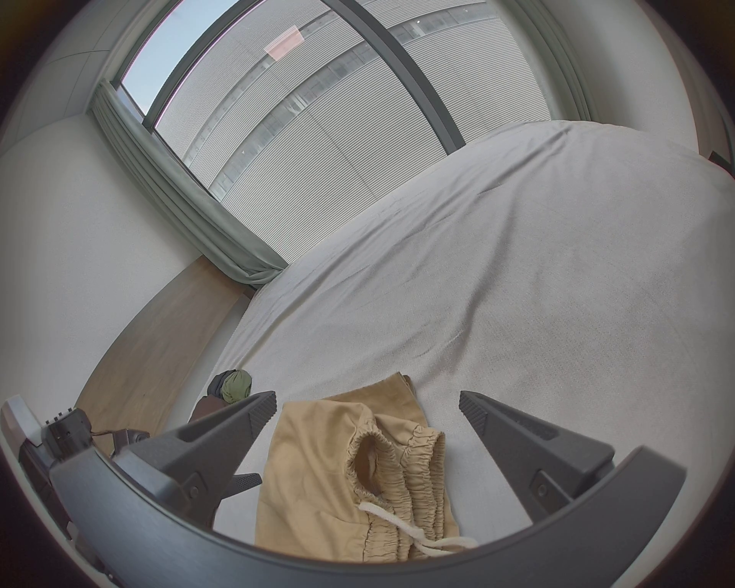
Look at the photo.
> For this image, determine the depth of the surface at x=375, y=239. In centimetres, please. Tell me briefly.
58.9 cm.
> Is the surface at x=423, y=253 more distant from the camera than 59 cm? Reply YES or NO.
NO
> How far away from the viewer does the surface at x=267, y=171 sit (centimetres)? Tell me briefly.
It's roughly 100.2 cm from the lens.
